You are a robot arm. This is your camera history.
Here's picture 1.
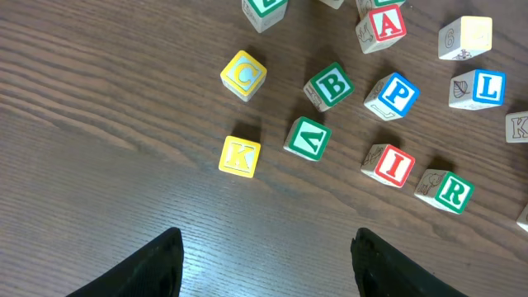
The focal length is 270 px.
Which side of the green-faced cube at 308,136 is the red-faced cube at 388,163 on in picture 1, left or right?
right
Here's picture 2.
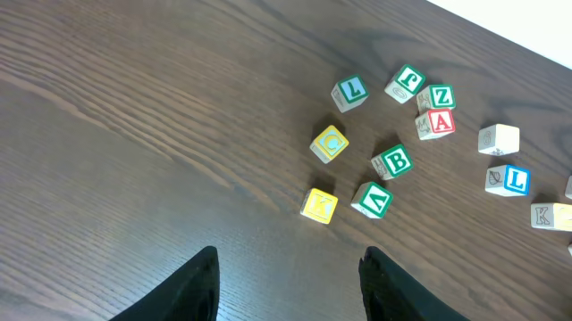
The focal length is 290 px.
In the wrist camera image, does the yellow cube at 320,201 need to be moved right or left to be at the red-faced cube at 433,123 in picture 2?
right
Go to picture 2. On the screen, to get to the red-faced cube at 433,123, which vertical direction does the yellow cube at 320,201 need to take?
up
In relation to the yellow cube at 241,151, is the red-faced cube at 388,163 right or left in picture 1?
right
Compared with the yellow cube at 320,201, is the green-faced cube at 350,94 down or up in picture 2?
up
